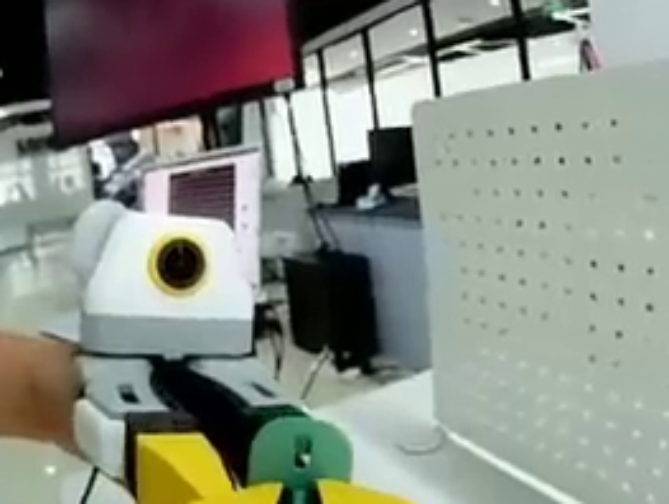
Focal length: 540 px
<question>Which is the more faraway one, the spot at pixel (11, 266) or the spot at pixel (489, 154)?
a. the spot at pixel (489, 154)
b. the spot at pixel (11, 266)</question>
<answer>b</answer>
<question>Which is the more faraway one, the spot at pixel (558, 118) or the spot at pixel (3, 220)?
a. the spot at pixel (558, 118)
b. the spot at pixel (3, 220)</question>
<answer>b</answer>
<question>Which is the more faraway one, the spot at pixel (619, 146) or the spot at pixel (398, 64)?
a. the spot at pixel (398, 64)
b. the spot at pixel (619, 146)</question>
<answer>a</answer>
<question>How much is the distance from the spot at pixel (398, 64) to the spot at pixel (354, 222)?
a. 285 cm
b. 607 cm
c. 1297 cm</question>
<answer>a</answer>
